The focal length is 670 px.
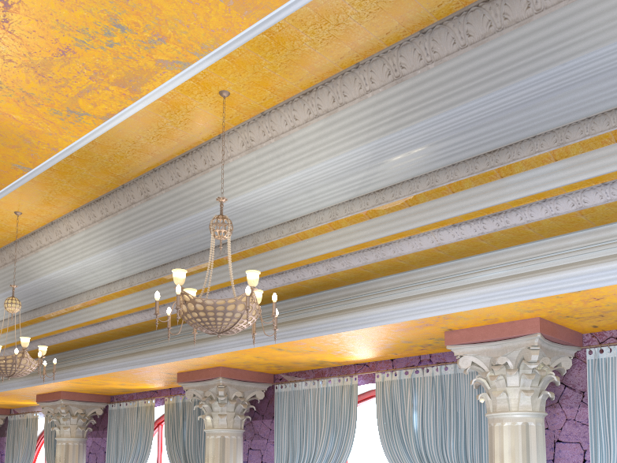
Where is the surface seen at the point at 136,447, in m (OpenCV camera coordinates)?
(-3.24, 3.97, 12.14)

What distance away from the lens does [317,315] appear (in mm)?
7451

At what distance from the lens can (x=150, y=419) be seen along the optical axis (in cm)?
1207

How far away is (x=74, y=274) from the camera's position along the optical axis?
31.0 feet

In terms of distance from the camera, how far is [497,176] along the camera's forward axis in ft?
18.3

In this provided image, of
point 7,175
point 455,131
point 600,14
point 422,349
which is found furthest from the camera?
point 422,349

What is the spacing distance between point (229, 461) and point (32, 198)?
4392 millimetres

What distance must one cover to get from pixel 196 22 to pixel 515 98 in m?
3.33

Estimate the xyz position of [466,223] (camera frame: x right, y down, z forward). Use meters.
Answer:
(1.34, -0.06, 5.93)

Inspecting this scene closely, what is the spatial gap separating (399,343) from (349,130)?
9.32ft

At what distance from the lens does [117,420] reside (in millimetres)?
12746

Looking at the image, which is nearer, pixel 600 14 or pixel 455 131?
pixel 600 14

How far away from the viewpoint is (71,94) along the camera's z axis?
2.86 meters

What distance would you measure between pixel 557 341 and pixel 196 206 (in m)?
3.98

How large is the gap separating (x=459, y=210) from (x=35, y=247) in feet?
20.4

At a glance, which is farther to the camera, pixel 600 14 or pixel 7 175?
pixel 600 14

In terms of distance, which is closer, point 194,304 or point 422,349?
point 194,304

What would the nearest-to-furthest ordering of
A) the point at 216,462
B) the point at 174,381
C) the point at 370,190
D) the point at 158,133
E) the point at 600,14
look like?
the point at 600,14 < the point at 370,190 < the point at 158,133 < the point at 216,462 < the point at 174,381

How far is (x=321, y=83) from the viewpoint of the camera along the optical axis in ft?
19.6

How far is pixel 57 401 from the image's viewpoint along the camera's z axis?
41.8 ft

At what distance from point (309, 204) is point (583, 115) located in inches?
103

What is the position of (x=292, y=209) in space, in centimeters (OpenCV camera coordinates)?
(-16, -20, 691)

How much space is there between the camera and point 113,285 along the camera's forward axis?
9119mm
